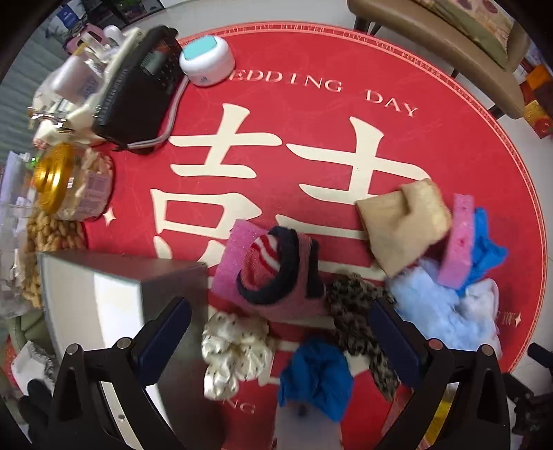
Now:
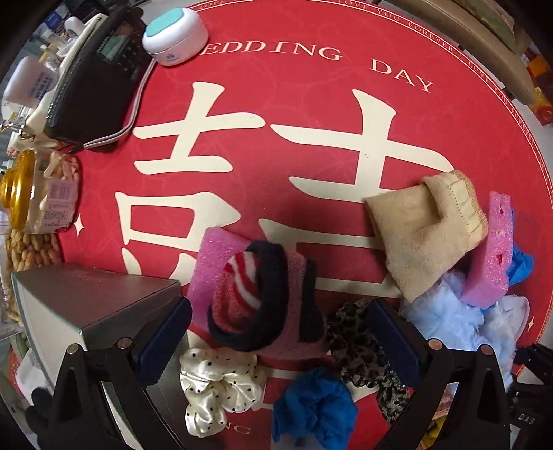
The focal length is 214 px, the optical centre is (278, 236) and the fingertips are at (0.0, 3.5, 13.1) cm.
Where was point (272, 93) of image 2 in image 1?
[288, 119]
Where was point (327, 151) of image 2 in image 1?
[328, 165]
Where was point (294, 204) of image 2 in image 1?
[302, 204]
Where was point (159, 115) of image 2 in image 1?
[193, 128]
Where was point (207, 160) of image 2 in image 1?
[236, 168]
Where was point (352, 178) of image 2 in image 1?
[347, 186]
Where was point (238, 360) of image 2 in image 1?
[254, 325]
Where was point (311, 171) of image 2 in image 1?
[316, 180]
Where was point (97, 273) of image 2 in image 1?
[128, 257]
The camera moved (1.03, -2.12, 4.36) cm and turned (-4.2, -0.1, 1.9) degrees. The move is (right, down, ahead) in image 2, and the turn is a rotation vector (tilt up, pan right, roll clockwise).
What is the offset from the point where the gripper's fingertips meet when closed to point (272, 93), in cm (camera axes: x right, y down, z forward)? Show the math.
In image 1: (288, 119)
Lens distortion: too large to triangulate
Depth ≈ 14.1 cm
Right of the camera ≈ -0.4 cm
Down from the camera ≈ -11.2 cm
Offset = (right, down, depth) - fingertips = (-0.4, -11.2, 14.1) - (0.0, 3.5, 13.1) = (-0.4, -14.7, 1.0) cm
Would the fingertips close on that exact spot? no
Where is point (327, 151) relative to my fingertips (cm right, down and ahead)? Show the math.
In image 1: (328, 165)
Lens distortion: small
With the camera's turn undone = (328, 165) rotated by (4.2, 0.1, -1.9) degrees = (327, 145)
Shift in y = 145 - 151 = -6 px, too small to triangulate
Depth ≈ 14.0 cm
Right of the camera ≈ 3.5 cm
Down from the camera ≈ -6.0 cm
Offset = (right, down, depth) - fingertips = (3.5, -6.0, 14.0) - (0.0, 3.5, 13.1) = (3.5, -9.5, 0.9) cm
Would the fingertips close on that exact spot? no
